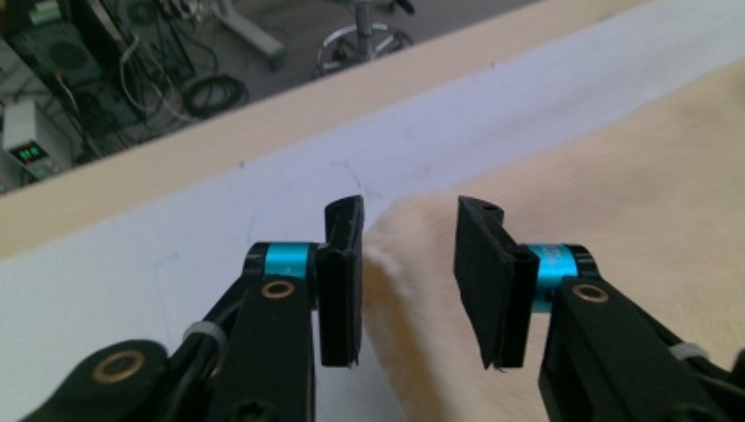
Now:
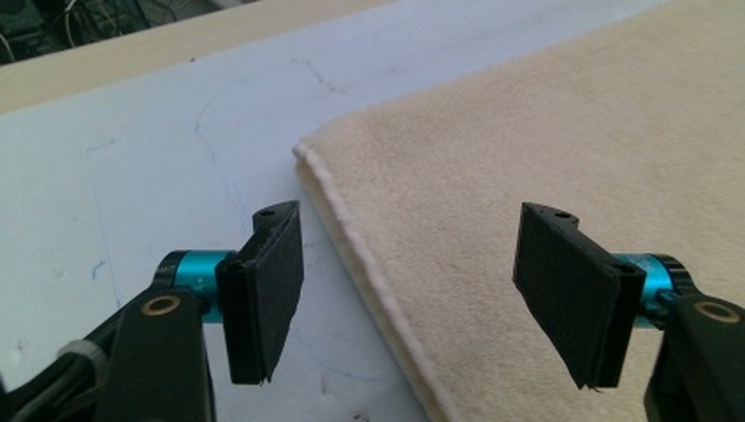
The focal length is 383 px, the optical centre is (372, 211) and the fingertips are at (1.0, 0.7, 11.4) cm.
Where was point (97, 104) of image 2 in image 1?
[160, 215]
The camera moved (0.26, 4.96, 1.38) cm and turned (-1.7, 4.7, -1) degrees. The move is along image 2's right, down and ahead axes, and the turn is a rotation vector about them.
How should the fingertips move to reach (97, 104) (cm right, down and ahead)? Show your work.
Match in image 1: (160, 215)
Lens distortion: small
Without the rotation = (160, 215) rotated by (1.7, -4.7, 1) degrees = (117, 199)
Shift in y = 199 - 104 = 95 px
Pixels from centre = 199 - 211 = -12 px
Depth = (focal length * move down - pixels from centre * move ahead) / shift = (383 * 4.96 - (-12) * 1.38) / 95 = (1899.68 - (-16.56)) / 95 = 1916.24 / 95 = 20.2 cm
Right of the camera ≈ -14.7 cm
Down from the camera ≈ -5.7 cm
Offset = (right, down, depth) - fingertips = (-14.7, -5.7, 20.2) - (1.0, 0.7, 11.4) = (-15.7, -6.4, 8.8) cm
Between the fingers? no
